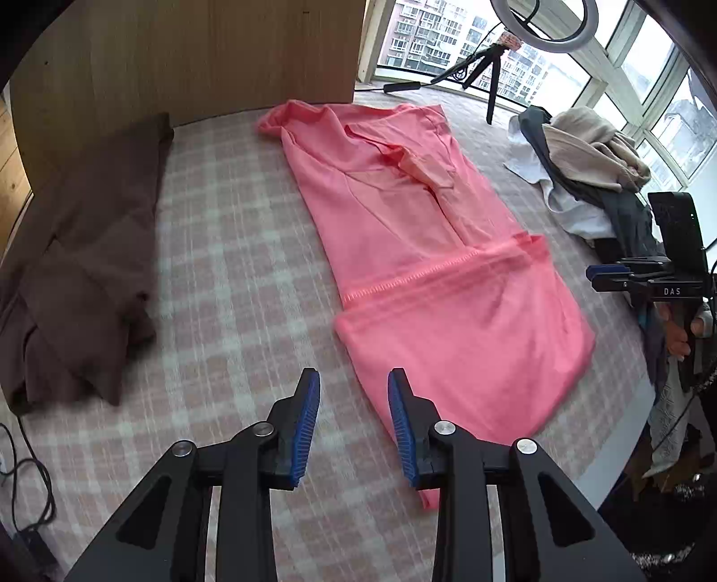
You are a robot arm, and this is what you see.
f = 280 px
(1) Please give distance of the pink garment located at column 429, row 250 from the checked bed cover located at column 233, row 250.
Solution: About 159mm.
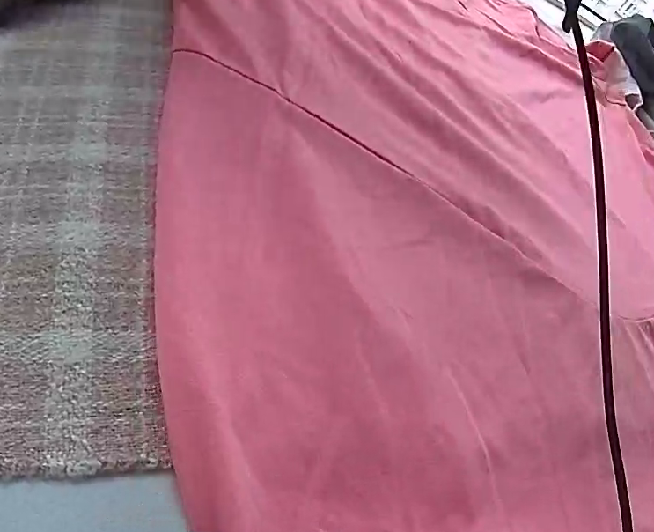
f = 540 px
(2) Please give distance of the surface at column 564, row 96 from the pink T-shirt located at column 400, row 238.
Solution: About 290mm.
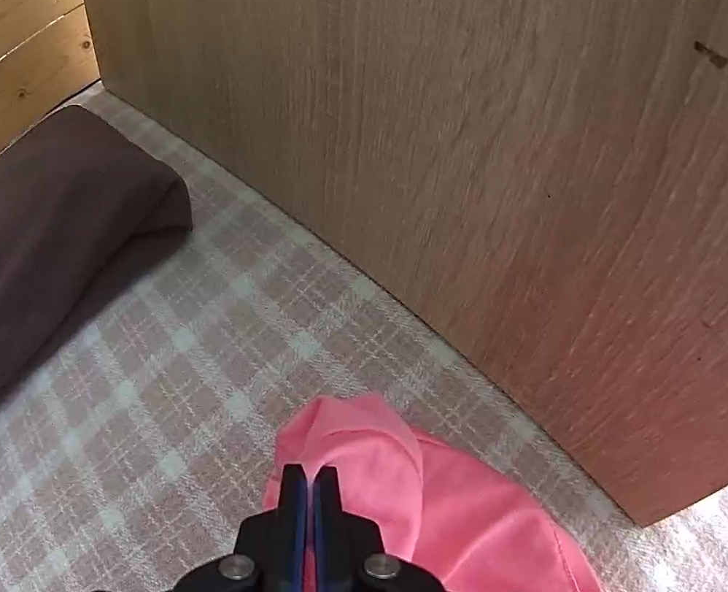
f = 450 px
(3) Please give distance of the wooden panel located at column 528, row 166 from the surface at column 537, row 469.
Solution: About 109mm.
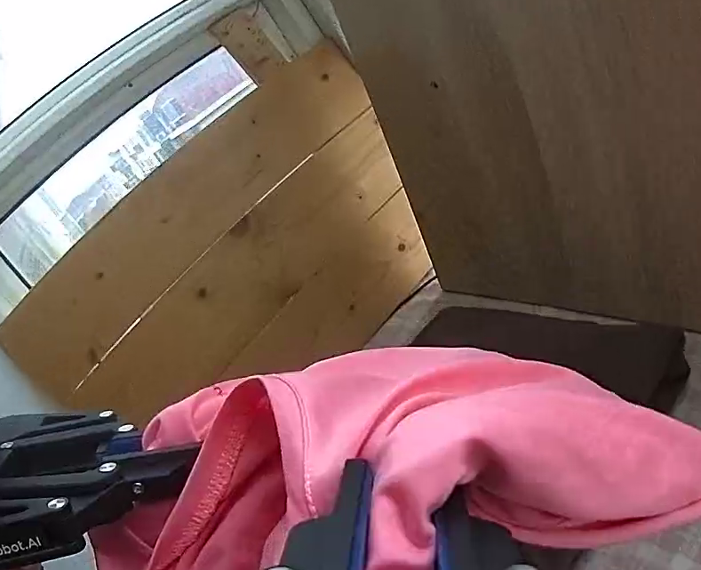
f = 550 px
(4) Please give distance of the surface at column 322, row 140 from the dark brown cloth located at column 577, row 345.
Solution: About 329mm.
